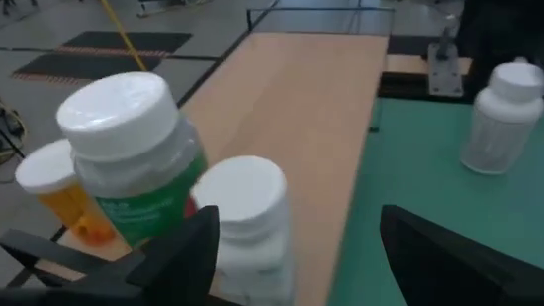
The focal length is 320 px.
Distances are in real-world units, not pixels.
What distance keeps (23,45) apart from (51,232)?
293.2 cm

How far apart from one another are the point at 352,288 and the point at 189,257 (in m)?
0.291

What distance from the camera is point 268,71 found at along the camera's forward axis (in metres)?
0.386

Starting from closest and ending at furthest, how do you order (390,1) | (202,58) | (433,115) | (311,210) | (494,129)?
(311,210) → (494,129) → (433,115) → (202,58) → (390,1)

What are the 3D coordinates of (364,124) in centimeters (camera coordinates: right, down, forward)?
(8.3, -2.6, 29.1)

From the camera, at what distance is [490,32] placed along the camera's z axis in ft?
1.517

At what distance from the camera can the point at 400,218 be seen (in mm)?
92

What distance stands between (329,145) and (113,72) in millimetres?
2895

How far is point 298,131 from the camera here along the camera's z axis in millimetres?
293

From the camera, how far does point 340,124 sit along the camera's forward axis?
0.964 ft

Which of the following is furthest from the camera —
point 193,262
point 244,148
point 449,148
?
point 449,148

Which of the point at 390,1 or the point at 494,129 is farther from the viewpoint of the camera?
the point at 390,1

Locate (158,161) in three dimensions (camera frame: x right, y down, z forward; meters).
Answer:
(-0.051, 0.004, 0.146)

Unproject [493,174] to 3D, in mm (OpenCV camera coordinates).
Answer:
(285, 28, 411)

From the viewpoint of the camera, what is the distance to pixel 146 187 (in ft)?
0.472

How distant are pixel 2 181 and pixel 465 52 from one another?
239.3cm

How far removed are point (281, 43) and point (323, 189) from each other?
27.1cm

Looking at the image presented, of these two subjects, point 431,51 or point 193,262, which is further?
point 431,51

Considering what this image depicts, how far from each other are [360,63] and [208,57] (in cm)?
248.7

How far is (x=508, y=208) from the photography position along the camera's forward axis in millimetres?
372

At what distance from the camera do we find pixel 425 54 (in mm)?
638

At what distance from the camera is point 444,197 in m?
0.395
